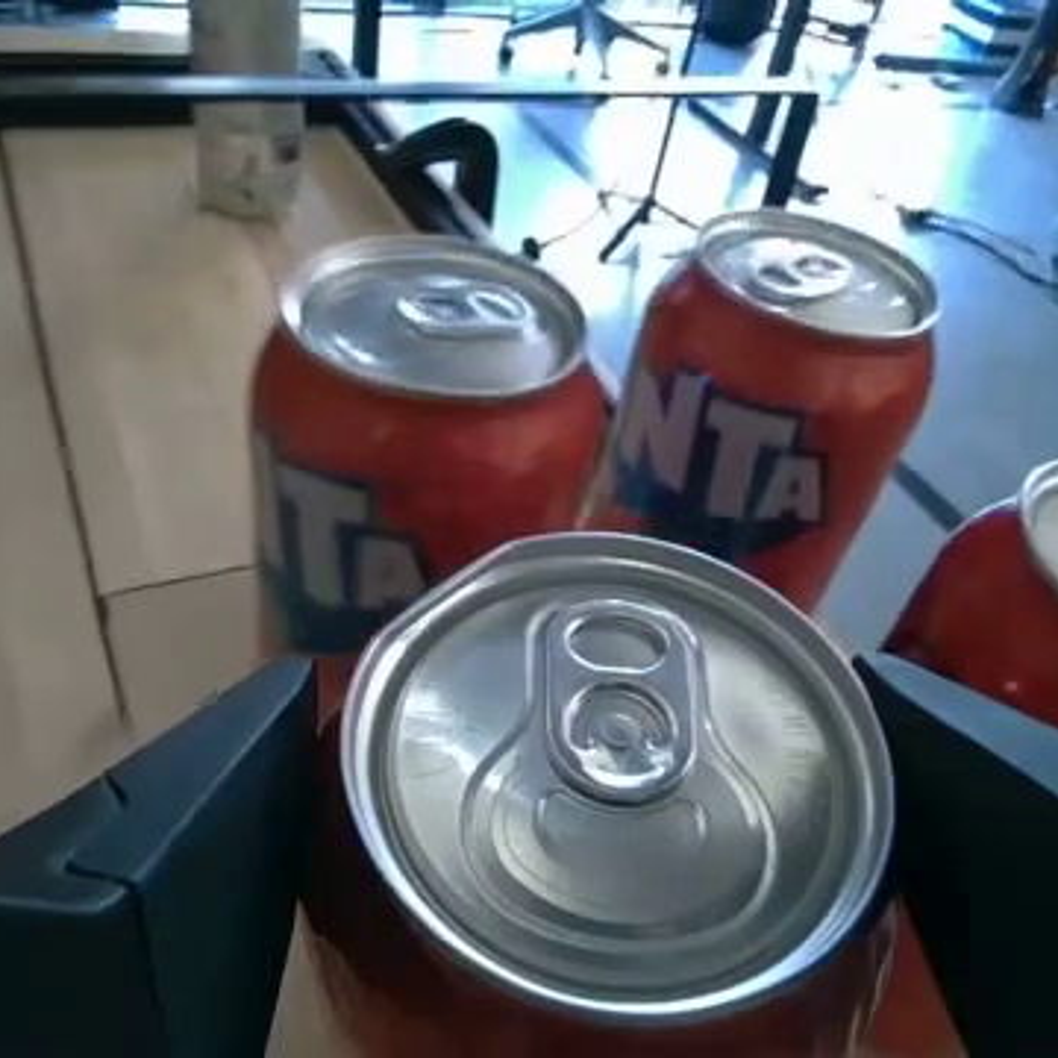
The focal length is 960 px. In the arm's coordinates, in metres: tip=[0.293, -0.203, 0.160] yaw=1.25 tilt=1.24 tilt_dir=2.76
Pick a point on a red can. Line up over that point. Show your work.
Red can: at (606, 747)
Going straight down, the gripper lands at: (609, 693)
Offset right in the image ≈ -0.003 m
Offset up in the image ≈ -0.015 m
Image right, in the arm's axes = (cos(yaw), sin(yaw)) = (cos(1.25), sin(1.25)) = (0.315, 0.949)
Image up, in the arm's axes = (-sin(yaw), cos(yaw)) = (-0.949, 0.315)
Move = offset right × image right + offset up × image up = -0.003 × (0.315, 0.949) + (-0.015) × (-0.949, 0.315) = (0.013, -0.008) m
Goal = tip + move = (0.293, -0.203) + (0.013, -0.008) = (0.306, -0.211) m
Length of the move = √(0.013² + (-0.008)²) = 0.015 m
Lined up before moving (within 0.02 m)? 0.015 < 0.02, so yes
